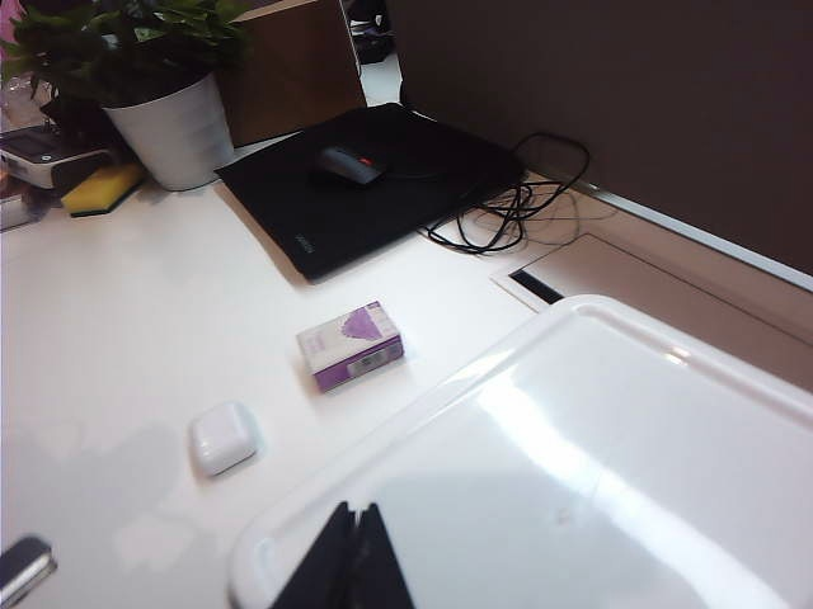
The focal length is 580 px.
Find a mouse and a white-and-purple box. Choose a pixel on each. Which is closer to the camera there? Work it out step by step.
Mouse: at (337, 161), depth ~ 69.6 cm
White-and-purple box: at (360, 341), depth ~ 45.4 cm
Comparison: 45.4 < 69.6
Answer: white-and-purple box
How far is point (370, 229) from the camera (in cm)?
60.4
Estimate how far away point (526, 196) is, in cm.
62.1
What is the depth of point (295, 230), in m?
0.634
